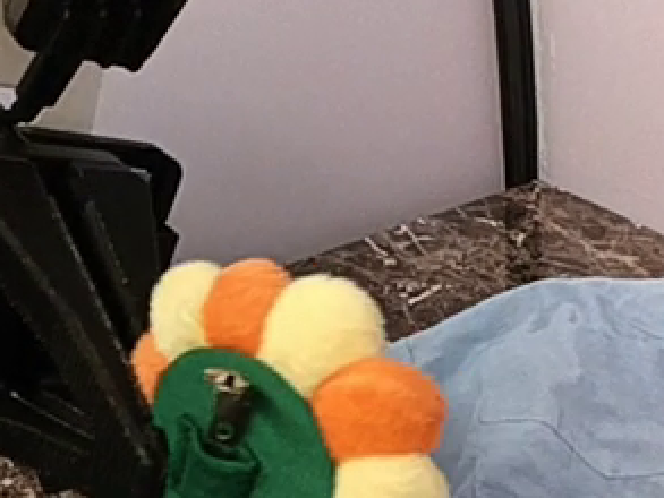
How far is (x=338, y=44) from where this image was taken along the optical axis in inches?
29.31

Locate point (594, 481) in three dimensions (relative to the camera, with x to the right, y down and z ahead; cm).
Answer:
(9.8, 8.2, 26.5)

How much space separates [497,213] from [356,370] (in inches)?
27.72

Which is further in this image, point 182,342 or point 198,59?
point 198,59

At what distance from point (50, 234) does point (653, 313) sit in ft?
0.81

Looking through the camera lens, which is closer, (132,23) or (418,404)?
(418,404)

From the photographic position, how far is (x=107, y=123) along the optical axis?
2.150 ft

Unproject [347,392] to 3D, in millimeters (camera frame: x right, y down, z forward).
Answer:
(2, 19, 104)

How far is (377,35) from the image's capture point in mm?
761

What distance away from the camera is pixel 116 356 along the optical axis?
13.6cm

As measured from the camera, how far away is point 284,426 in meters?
0.11

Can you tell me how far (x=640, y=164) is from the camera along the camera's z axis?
2.413 feet

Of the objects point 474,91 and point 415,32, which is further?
point 474,91

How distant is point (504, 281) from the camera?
66.1cm

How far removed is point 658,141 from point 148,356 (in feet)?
2.24

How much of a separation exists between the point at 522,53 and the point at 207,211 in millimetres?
390

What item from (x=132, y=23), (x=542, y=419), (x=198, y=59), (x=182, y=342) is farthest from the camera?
(x=198, y=59)

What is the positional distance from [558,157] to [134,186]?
2.436ft

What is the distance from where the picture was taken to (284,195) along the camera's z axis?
763 millimetres

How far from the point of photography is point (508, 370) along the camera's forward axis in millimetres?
292

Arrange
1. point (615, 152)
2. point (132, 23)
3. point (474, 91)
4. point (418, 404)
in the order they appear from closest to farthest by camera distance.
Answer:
1. point (418, 404)
2. point (132, 23)
3. point (615, 152)
4. point (474, 91)

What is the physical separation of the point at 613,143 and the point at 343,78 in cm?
28.4

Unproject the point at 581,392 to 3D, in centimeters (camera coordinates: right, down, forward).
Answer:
(9.5, 5.2, 28.0)
